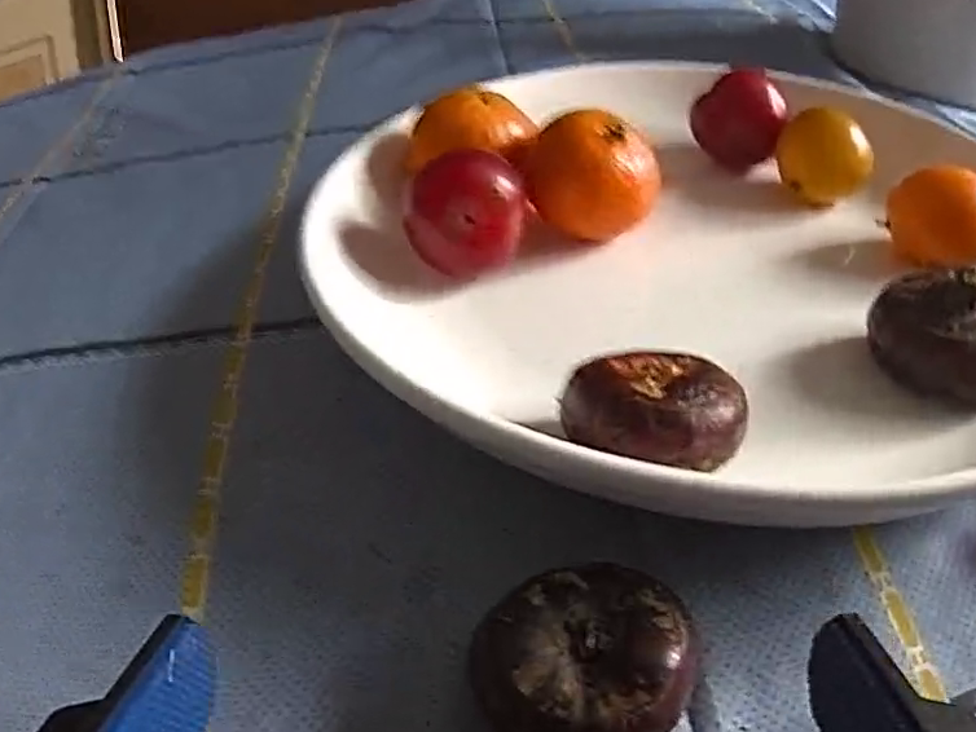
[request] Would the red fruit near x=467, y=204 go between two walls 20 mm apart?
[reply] no
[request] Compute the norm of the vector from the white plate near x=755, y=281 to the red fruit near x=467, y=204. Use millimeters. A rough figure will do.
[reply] Somewhere around 95 mm.
